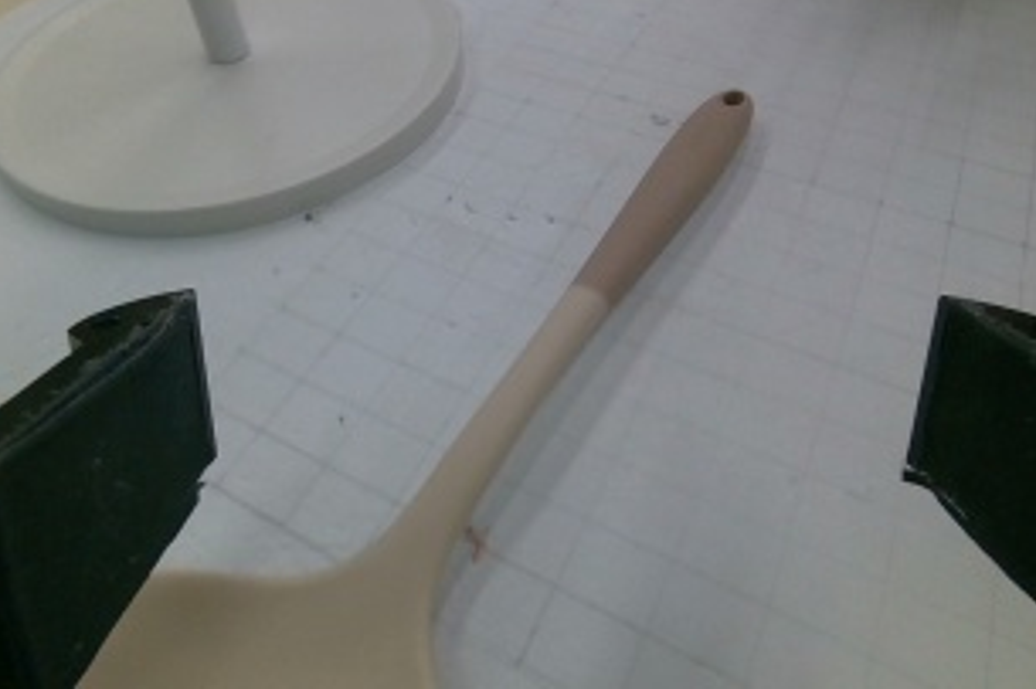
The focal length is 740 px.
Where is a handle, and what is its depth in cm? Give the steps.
Location: (677, 181)
Edges: (645, 177), (692, 211)
Span in the image = sqrt((692 - 645)^2 + (211 - 177)^2) = 58 px
True span: about 2.0 cm
Depth = focal length * true span / span in the image = 740 * 2.0 / 58 = 25.5 cm
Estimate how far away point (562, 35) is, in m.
0.35
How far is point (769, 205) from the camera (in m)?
0.27
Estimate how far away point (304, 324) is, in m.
0.24
